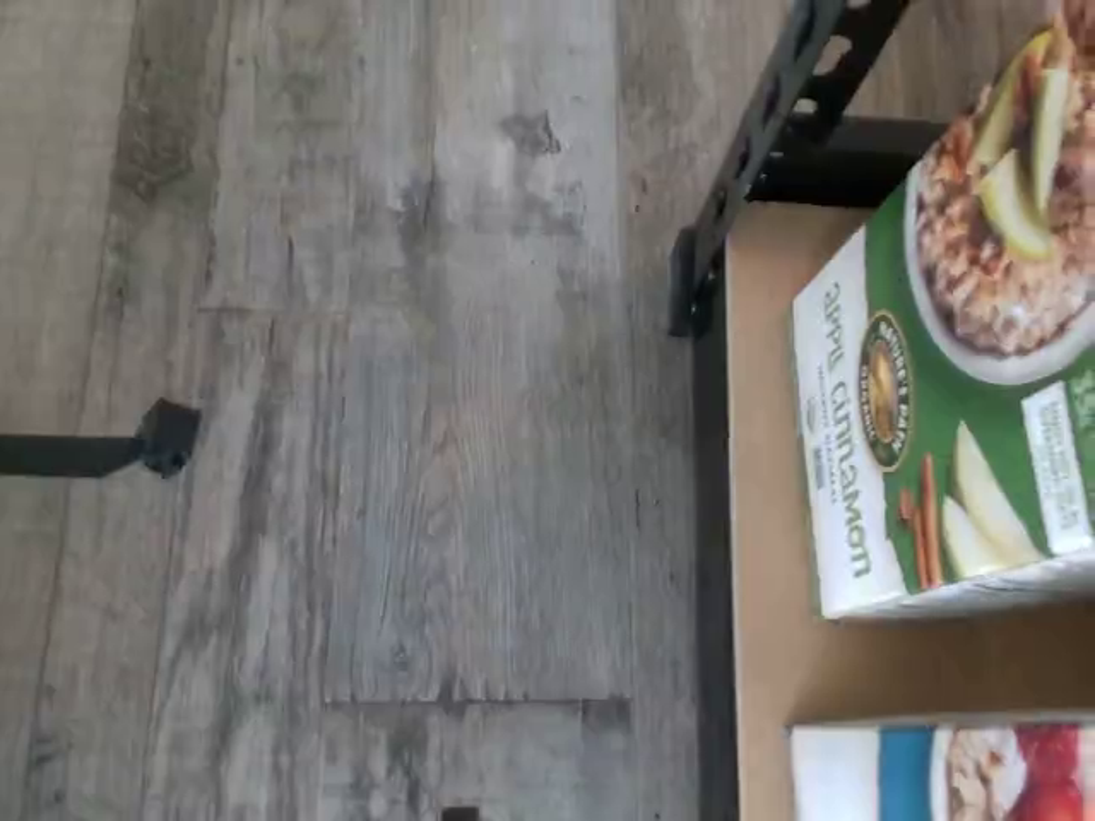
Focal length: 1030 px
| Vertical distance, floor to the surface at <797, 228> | 81mm |
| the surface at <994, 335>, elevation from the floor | 225mm |
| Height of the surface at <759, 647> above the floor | 76mm |
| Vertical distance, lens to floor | 459mm |
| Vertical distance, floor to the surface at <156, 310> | 0mm |
